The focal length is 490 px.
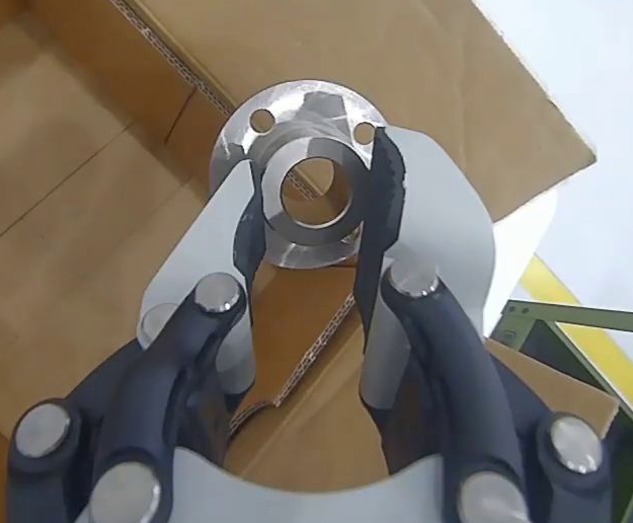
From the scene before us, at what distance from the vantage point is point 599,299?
4.783 feet

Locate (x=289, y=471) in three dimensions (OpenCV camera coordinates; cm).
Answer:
(-1.4, 9.6, 24.0)

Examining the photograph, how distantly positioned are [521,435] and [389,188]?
0.185 ft

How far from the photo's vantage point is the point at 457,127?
8.81 inches

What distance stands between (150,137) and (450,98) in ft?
0.84

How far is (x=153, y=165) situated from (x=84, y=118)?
0.205ft

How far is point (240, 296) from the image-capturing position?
0.297 feet

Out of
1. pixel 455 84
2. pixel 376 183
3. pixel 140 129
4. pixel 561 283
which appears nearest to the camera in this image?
pixel 376 183

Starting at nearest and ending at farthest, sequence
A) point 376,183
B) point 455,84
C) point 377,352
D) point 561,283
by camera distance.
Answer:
1. point 377,352
2. point 376,183
3. point 455,84
4. point 561,283

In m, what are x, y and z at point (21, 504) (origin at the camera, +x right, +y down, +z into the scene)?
(-0.039, 0.032, 0.068)

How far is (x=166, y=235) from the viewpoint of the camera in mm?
386

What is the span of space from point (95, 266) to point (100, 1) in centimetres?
19.8

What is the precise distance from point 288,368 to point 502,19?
1.40 m

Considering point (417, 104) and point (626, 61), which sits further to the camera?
point (626, 61)

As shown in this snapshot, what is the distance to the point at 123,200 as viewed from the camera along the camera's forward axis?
0.37 m

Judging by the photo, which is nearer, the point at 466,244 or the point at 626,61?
the point at 466,244

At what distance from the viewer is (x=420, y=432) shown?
0.08 meters

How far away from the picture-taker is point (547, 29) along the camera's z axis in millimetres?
1392

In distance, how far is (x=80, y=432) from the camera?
0.247 ft

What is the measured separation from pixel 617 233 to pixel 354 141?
1642 mm

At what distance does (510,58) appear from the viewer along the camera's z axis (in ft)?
0.66

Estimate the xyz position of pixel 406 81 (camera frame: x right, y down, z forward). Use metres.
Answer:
(0.040, -0.082, 0.217)

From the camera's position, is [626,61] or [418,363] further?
[626,61]
